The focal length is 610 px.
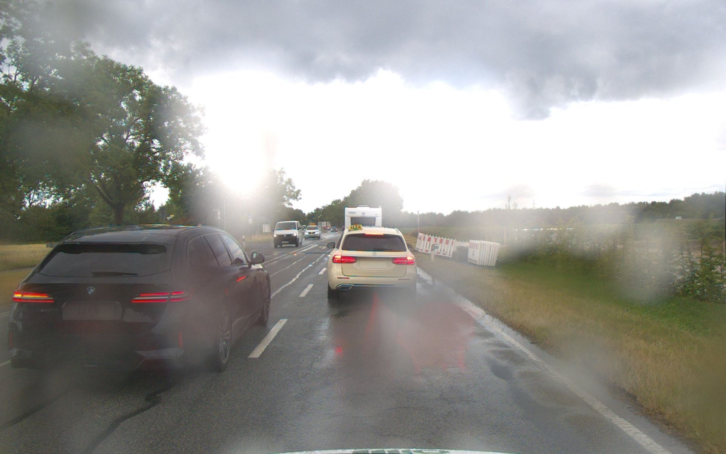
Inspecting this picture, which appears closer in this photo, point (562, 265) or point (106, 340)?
point (106, 340)

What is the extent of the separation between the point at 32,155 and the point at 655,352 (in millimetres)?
27338

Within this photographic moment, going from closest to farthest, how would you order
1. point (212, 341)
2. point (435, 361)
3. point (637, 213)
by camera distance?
point (212, 341)
point (435, 361)
point (637, 213)

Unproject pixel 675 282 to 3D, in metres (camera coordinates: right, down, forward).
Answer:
(7.27, 1.32, 14.47)

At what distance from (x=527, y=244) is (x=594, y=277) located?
23.8ft

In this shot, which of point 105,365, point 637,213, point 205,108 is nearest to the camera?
point 105,365

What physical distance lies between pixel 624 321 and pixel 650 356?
178 inches

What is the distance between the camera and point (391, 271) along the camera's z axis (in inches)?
461

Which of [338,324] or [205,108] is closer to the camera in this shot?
[338,324]

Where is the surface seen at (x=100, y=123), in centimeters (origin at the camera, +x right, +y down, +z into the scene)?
(-1629, -576, 3704)

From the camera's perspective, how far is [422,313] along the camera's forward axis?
1114 cm

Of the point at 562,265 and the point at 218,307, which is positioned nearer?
the point at 218,307

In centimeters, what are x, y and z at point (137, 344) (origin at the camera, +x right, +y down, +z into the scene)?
(-183, 91, 483)

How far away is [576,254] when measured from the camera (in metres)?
20.5

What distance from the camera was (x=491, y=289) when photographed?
13.2 metres

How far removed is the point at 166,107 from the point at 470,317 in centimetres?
3517

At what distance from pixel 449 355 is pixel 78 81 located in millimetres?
29708

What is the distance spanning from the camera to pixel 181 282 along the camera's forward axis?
514cm

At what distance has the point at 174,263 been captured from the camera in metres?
4.94

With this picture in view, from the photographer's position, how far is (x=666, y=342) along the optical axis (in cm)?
890

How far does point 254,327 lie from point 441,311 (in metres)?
4.10

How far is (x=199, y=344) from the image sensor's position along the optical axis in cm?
499

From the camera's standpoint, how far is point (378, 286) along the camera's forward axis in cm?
1165
